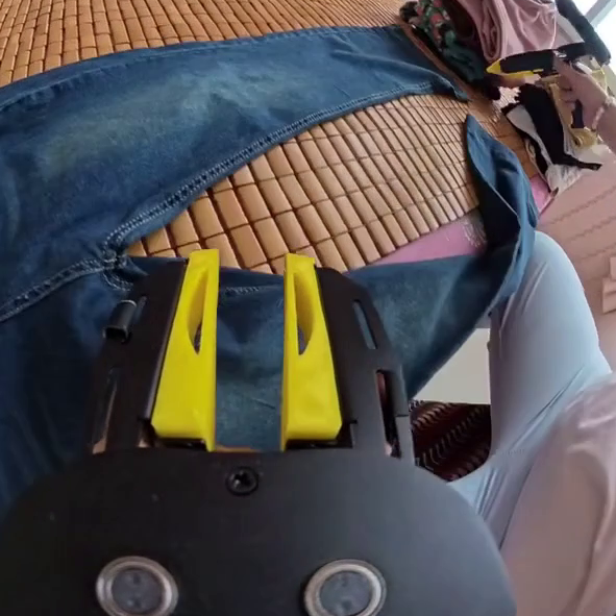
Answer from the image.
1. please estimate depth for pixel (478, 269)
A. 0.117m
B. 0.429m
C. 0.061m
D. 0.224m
B
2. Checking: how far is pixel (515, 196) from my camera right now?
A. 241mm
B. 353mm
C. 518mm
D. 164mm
C
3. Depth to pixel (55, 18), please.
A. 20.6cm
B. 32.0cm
A
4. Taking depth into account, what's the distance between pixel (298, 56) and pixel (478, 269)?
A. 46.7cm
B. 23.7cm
A
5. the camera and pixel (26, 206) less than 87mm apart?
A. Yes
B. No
B
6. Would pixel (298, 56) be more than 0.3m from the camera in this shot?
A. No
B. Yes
B
